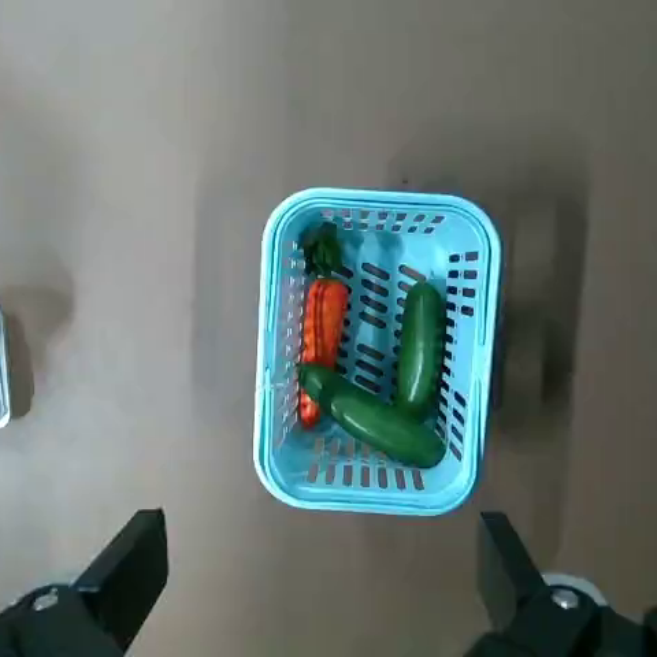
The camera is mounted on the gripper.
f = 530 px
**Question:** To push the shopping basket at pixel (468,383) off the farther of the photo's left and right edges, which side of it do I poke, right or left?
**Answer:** right

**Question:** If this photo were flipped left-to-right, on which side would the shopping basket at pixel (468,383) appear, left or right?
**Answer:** left

